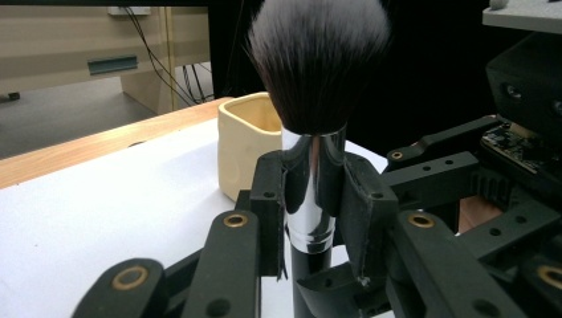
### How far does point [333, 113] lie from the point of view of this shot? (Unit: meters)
About 0.08 m from the camera.

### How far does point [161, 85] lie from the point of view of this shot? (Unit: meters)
About 1.56 m from the camera.

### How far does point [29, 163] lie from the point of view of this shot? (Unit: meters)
About 0.37 m from the camera.

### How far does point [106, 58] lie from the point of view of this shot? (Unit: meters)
About 1.24 m from the camera.

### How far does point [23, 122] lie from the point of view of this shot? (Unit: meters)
About 1.44 m from the camera.

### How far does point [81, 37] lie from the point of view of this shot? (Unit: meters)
About 1.14 m from the camera.

